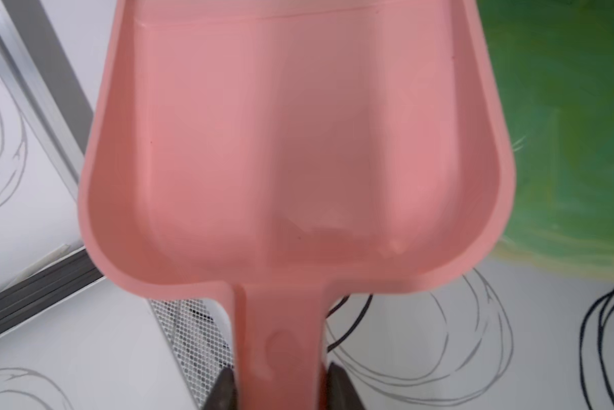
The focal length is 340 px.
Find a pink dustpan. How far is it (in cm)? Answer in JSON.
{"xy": [299, 170], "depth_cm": 13.5}
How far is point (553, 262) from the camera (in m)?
0.12
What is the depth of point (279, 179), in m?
0.14
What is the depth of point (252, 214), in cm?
13.4
